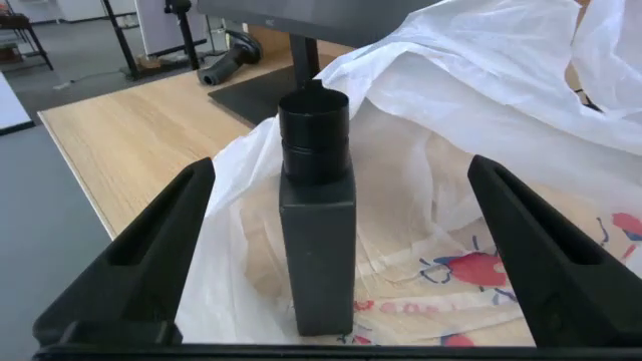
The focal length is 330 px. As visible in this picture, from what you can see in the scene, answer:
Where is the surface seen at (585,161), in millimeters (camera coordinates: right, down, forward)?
(138, -10, 169)

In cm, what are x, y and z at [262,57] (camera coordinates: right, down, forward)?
(-11.4, -24.4, 64.4)

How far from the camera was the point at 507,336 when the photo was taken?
0.183 m

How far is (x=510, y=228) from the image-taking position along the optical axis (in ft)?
0.307

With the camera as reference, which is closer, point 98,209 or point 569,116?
point 569,116

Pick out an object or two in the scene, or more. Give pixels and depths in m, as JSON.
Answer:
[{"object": "dark bottle", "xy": [320, 250], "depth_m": 0.145}]

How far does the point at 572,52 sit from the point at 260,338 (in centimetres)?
22.2

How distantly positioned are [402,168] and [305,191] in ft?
0.529

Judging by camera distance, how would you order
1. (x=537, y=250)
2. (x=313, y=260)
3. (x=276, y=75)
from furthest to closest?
1. (x=276, y=75)
2. (x=313, y=260)
3. (x=537, y=250)

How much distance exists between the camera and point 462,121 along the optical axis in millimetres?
194

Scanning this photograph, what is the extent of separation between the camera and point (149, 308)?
0.238 ft

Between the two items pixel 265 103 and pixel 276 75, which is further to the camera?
pixel 276 75

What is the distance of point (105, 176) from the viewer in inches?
14.45

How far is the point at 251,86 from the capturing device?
52.0 cm

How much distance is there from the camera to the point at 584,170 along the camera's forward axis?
0.170m

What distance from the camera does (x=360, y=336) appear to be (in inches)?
7.43

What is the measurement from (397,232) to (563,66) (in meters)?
0.142

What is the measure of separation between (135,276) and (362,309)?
15.8cm
